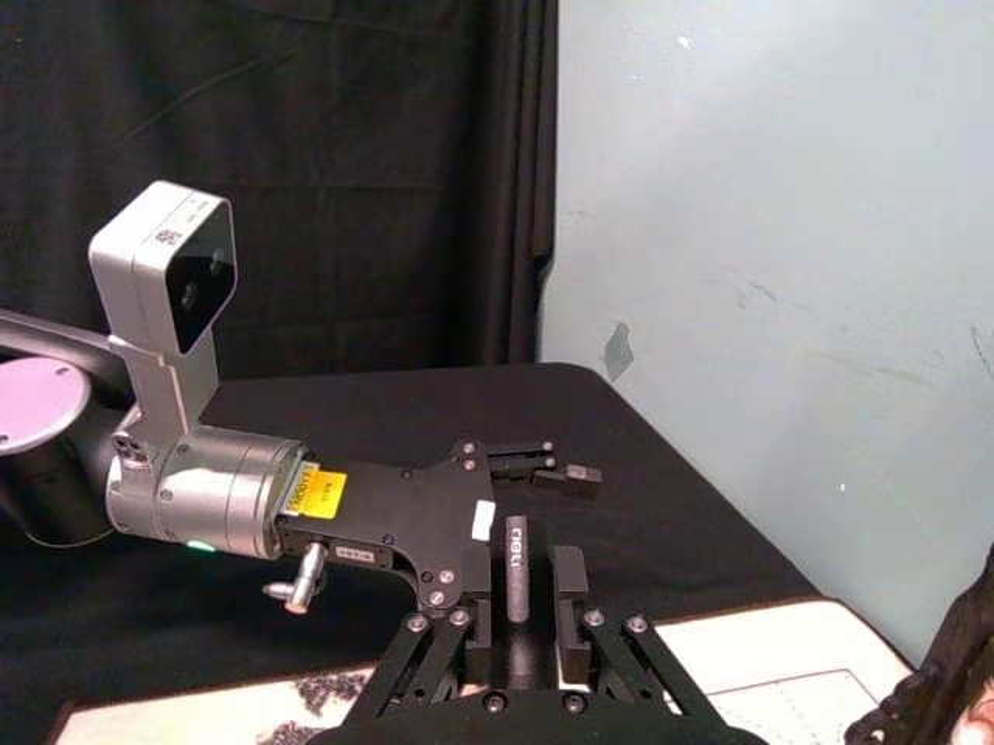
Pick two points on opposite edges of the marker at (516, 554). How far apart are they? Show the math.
True size ≈ 2.5 cm
Endpoints: (515, 516), (518, 623)
Apparent size = √((518 − 515)² + (623 − 516)²) = 107 px
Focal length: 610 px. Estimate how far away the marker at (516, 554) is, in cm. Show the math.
Distance from the camera = focal length × true size / apparent size = 610 × 2.5 / 107 = 14.3 cm
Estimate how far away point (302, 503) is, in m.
0.279
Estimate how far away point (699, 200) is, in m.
0.558
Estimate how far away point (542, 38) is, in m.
0.802
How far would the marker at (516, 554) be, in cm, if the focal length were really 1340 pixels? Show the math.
Distance from the camera = focal length × true size / apparent size = 1340 × 2.5 / 107 = 31.3 cm
